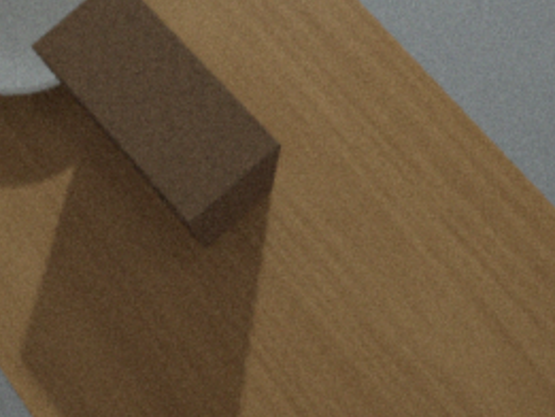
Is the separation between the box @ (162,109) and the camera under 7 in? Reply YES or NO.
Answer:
NO
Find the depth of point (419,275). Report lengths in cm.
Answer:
approx. 32.9 cm
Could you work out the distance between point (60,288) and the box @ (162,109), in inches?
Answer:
approx. 5.1 in
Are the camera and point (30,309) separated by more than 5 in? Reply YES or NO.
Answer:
YES
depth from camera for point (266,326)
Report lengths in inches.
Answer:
approx. 12.7 in
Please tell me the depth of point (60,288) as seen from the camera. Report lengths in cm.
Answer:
approx. 32.0 cm
